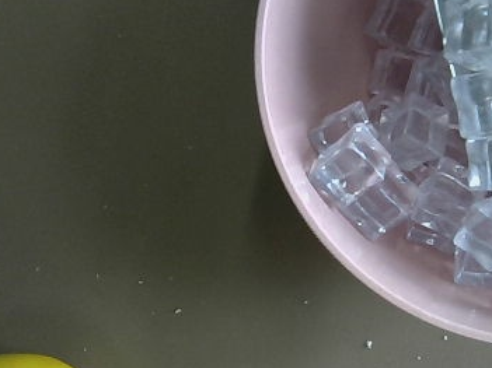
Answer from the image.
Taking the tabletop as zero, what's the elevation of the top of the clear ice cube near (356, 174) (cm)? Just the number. 7.4
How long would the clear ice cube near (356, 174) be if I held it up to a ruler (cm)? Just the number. 4.3
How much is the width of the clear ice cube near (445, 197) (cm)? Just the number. 2.0
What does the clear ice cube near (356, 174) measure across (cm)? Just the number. 2.9
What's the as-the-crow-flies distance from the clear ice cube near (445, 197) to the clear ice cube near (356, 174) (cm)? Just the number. 3.7
